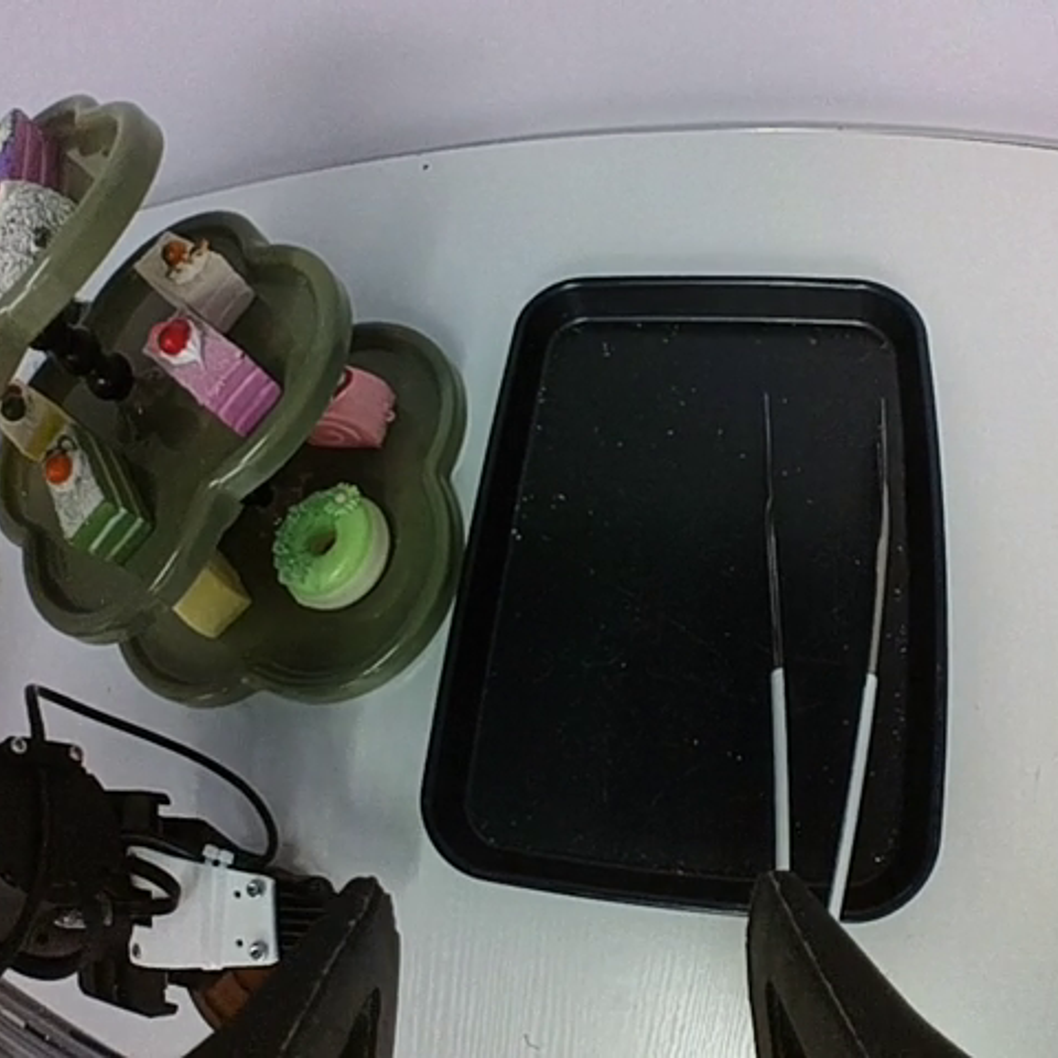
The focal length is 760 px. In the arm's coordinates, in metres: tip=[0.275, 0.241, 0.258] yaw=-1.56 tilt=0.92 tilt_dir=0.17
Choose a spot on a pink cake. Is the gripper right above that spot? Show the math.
Pink cake: pixel (208, 364)
Where the gripper would land: (698, 874)
Gap right in the image ~ -0.173 m
Gap up in the image ~ 0.195 m
Image right, in the arm's axes = (cos(yaw), sin(yaw)) = (cos(-1.56), sin(-1.56)) = (0.011, -1.000)
Image up, in the arm's axes = (-sin(yaw), cos(yaw)) = (1.000, 0.011)
Move = gap right * image right + gap up * image up = -0.173 * (0.011, -1.000) + 0.195 * (1.000, 0.011) = (0.193, 0.175) m
Goal = tip + move = (0.275, 0.241) + (0.193, 0.175) = (0.468, 0.416) m
Length of the move = sqrt(0.193**2 + 0.175**2) = 0.261 m
Lined up (within 0.02 m)? 0.261 >= 0.02, so no
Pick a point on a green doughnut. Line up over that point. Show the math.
Green doughnut: pixel (331, 541)
Where the gripper would land: (698, 874)
Gap right in the image ~ -0.191 m
Gap up in the image ~ 0.182 m
Image right, in the arm's axes = (cos(yaw), sin(yaw)) = (cos(-1.56), sin(-1.56)) = (0.011, -1.000)
Image up, in the arm's axes = (-sin(yaw), cos(yaw)) = (1.000, 0.011)
Move = gap right * image right + gap up * image up = -0.191 * (0.011, -1.000) + 0.182 * (1.000, 0.011) = (0.180, 0.193) m
Goal = tip + move = (0.275, 0.241) + (0.180, 0.193) = (0.455, 0.434) m
Length of the move = sqrt(0.180**2 + 0.193**2) = 0.264 m
Already lined up (within 0.02 m)? 0.264 >= 0.02, so no
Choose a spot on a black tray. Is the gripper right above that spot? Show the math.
Black tray: pixel (600, 765)
Where the gripper would land: (698, 874)
Gap right in the image ~ -0.044 m
Gap up in the image ~ 0.055 m
Image right, in the arm's axes = (cos(yaw), sin(yaw)) = (cos(-1.56), sin(-1.56)) = (0.011, -1.000)
Image up, in the arm's axes = (-sin(yaw), cos(yaw)) = (1.000, 0.011)
Move = gap right * image right + gap up * image up = -0.044 * (0.011, -1.000) + 0.055 * (1.000, 0.011) = (0.055, 0.045) m
Goal = tip + move = (0.275, 0.241) + (0.055, 0.045) = (0.330, 0.286) m
Length of the move = sqrt(0.055**2 + 0.045**2) = 0.071 m
Lined up (within 0.02 m)? 0.071 >= 0.02, so no
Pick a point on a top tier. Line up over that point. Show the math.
Top tier: pixel (111, 144)
Where the gripper would land: (698, 874)
Gap right in the image ~ -0.177 m
Gap up in the image ~ 0.242 m
Image right, in the arm's axes = (cos(yaw), sin(yaw)) = (cos(-1.56), sin(-1.56)) = (0.011, -1.000)
Image up, in the arm's axes = (-sin(yaw), cos(yaw)) = (1.000, 0.011)
Move = gap right * image right + gap up * image up = -0.177 * (0.011, -1.000) + 0.242 * (1.000, 0.011) = (0.240, 0.180) m
Goal = tip + move = (0.275, 0.241) + (0.240, 0.180) = (0.515, 0.421) m
Length of the move = sqrt(0.240**2 + 0.180**2) = 0.300 m
Already lined up (within 0.02 m)? 0.300 >= 0.02, so no
